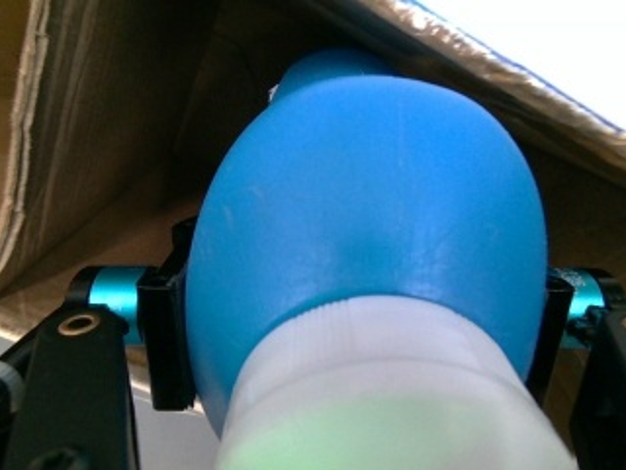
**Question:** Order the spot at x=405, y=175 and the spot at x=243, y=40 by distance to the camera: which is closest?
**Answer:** the spot at x=405, y=175

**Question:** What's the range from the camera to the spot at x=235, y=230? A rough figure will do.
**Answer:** 7 centimetres

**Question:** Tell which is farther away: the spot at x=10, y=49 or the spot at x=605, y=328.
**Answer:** the spot at x=10, y=49

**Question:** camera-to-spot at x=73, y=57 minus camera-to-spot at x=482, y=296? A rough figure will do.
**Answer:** 2 centimetres

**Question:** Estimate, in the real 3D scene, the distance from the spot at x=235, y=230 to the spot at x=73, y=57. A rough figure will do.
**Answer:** 6 centimetres

